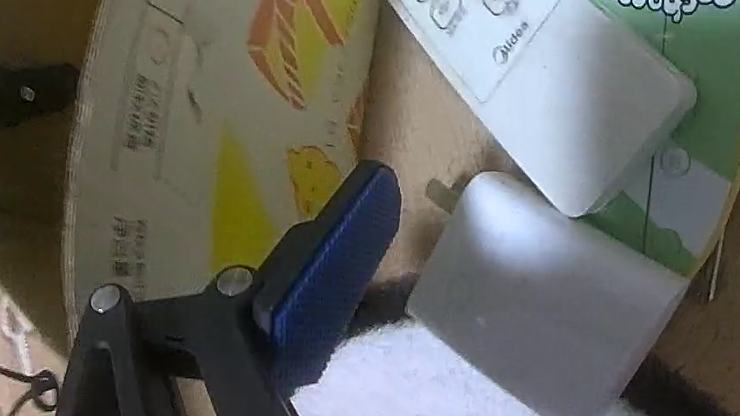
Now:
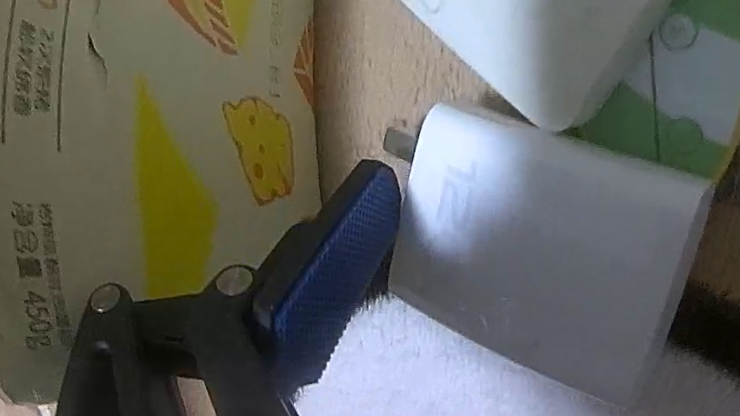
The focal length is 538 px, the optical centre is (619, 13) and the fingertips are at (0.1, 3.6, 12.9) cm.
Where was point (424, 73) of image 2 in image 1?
[462, 147]
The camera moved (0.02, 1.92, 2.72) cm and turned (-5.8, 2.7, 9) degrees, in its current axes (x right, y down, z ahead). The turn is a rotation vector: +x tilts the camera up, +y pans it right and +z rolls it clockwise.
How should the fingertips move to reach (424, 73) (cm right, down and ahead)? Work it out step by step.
In image 1: (462, 147)
Lens distortion: too large to triangulate
Depth by eye: about 13.9 cm
Right of the camera: about -5.3 cm
Down from the camera: about 1.6 cm
From the fingertips = (right, down, depth) - fingertips = (-5.3, 1.6, 13.9) - (0.1, 3.6, 12.9) = (-5.4, -2.0, 1.0) cm
Between the fingers? no
